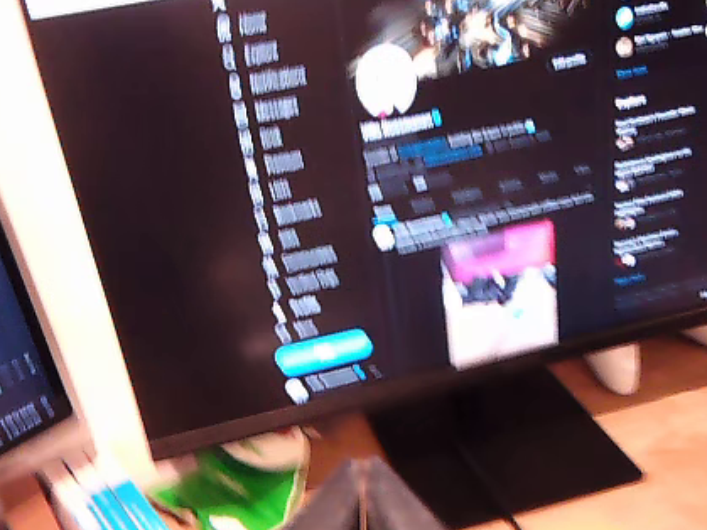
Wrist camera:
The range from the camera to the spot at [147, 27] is 42.3 centimeters.
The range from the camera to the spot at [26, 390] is 52.1 centimeters.
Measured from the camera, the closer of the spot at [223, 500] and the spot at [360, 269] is the spot at [360, 269].
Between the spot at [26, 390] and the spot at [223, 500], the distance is 18.4 centimeters.
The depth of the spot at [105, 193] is 44.5 centimeters.
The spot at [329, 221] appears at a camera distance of 48.6 centimeters.
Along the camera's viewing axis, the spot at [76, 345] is 55.2 centimeters out.
